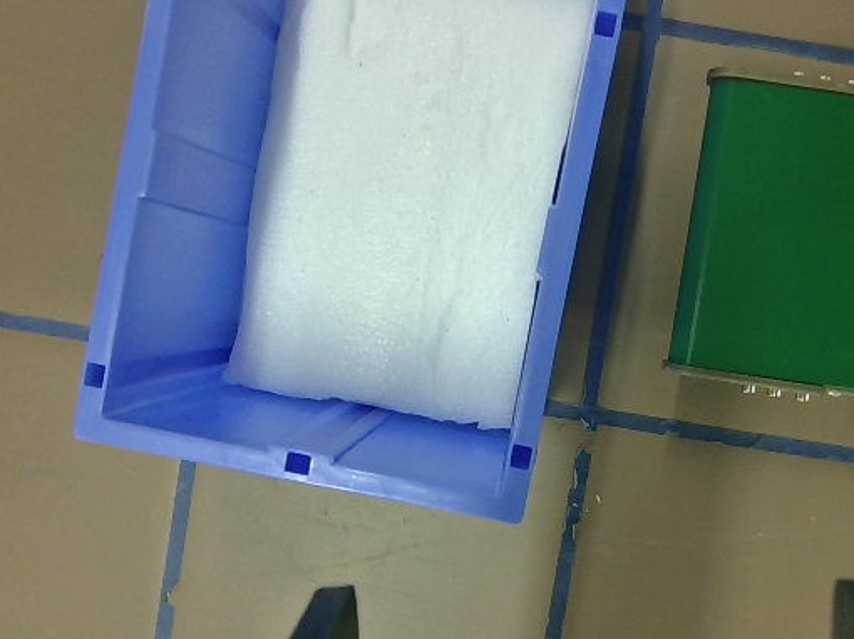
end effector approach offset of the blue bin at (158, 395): 21.8 centimetres
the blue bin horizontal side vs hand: left
